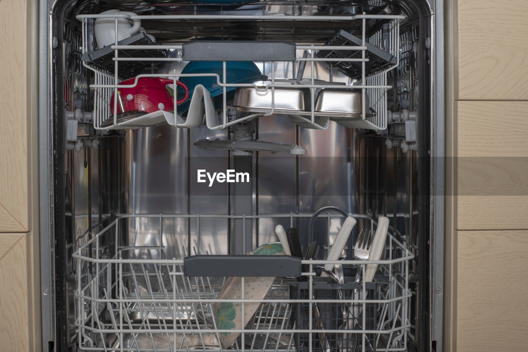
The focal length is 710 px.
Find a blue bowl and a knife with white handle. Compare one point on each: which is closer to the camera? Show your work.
Blue bowl: at (211, 82), depth ≈ 121.0 cm
Knife with white handle: at (377, 247), depth ≈ 109.5 cm
Depths: 109.5 < 121.0
Closer to the camera: knife with white handle
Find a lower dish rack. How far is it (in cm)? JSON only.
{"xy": [223, 322], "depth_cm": 116.1}
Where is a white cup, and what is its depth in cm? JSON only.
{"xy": [109, 28], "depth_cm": 112.1}
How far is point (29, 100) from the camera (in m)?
1.040
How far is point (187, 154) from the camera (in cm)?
141.2
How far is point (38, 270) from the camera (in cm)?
106.2
